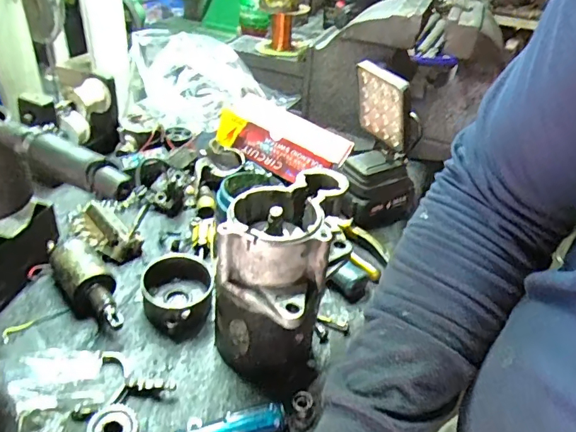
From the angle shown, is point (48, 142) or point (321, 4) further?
point (321, 4)

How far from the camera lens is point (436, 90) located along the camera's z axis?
813 millimetres

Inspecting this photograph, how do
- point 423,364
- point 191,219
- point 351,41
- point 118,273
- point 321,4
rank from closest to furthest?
point 423,364 → point 118,273 → point 191,219 → point 351,41 → point 321,4

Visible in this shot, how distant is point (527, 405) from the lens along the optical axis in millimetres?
243

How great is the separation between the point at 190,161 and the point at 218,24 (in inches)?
37.24

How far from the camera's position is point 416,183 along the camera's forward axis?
0.86 meters

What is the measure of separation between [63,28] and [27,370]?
172.4 cm

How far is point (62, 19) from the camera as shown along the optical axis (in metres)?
1.71

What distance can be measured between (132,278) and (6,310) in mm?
137

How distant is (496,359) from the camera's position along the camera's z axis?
286 mm

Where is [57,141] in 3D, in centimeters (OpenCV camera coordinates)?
(-17.7, -5.7, 35.7)

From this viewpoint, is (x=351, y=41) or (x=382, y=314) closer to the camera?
(x=382, y=314)

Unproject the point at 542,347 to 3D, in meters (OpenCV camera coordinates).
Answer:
(0.139, 0.072, 0.253)

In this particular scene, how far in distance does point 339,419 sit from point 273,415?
0.17 metres

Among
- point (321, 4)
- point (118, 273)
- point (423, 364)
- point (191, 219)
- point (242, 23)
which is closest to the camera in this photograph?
point (423, 364)

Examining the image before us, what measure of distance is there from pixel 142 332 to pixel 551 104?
448 mm

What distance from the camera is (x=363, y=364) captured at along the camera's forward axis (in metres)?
0.30

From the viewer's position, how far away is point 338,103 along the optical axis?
0.85 meters

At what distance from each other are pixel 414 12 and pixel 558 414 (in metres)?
0.66

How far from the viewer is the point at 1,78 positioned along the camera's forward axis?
1177 millimetres

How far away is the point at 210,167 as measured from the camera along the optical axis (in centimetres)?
72.7

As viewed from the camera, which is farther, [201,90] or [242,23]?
[242,23]

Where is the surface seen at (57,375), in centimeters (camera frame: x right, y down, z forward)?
(-22.0, 15.2, 44.3)
